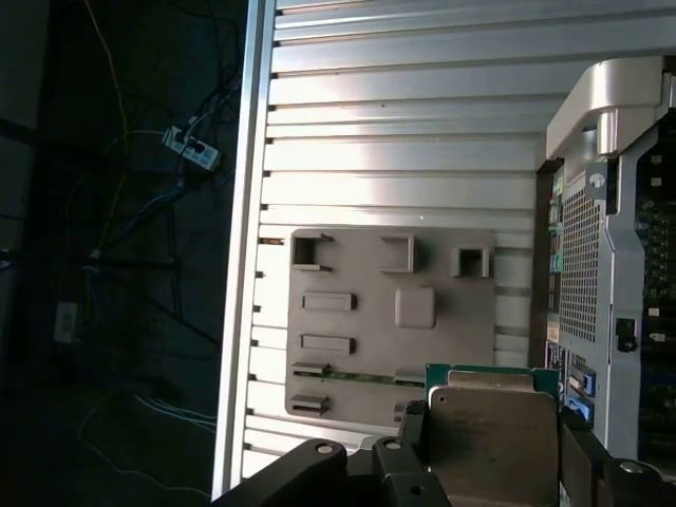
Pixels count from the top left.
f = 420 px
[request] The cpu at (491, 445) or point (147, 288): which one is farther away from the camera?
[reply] The farther one is point (147, 288).
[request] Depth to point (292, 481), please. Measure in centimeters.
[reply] About 10.5 centimeters from the camera.
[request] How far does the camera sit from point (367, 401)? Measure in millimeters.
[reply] That's 373 millimeters.
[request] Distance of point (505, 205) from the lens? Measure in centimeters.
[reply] Maybe 36.1 centimeters.
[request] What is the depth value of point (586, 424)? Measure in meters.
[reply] Close to 0.145 meters.
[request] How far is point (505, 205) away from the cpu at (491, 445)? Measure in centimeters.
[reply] About 25.8 centimeters, straight-line.
